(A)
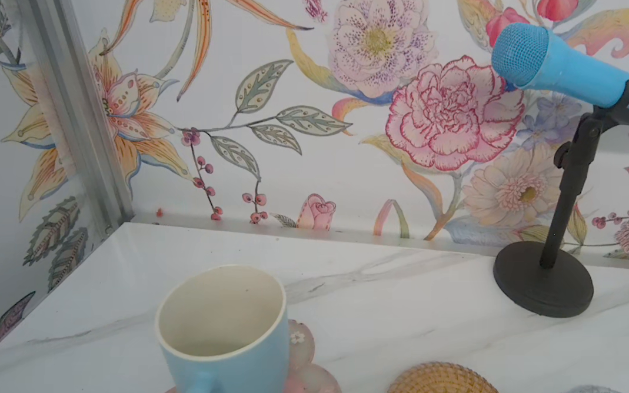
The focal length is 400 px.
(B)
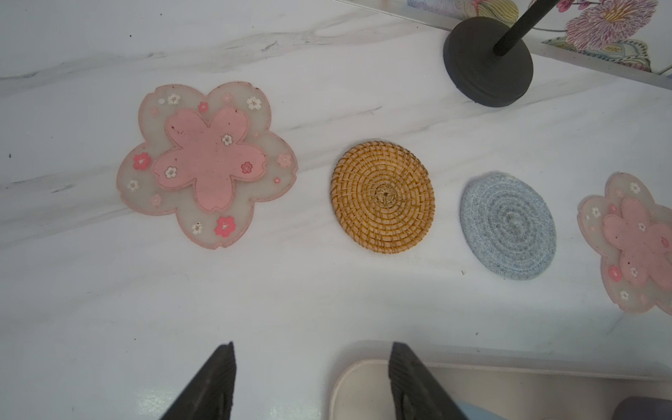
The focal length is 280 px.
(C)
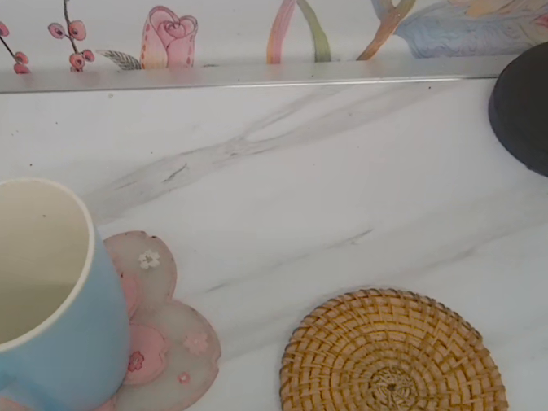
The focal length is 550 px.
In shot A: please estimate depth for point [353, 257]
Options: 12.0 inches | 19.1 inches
19.1 inches
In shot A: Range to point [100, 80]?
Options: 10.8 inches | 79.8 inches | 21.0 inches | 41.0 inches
21.0 inches
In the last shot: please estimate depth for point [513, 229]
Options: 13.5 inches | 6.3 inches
13.5 inches
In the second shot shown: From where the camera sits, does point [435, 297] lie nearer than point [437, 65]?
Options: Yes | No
Yes
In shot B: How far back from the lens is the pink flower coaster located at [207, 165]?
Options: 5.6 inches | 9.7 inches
9.7 inches
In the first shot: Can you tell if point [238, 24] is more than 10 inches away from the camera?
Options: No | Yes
Yes
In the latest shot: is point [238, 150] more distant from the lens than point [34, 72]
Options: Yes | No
No
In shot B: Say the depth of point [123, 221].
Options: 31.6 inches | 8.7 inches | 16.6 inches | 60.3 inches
8.7 inches
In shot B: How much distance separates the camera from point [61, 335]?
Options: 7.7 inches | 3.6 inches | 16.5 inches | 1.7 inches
7.7 inches
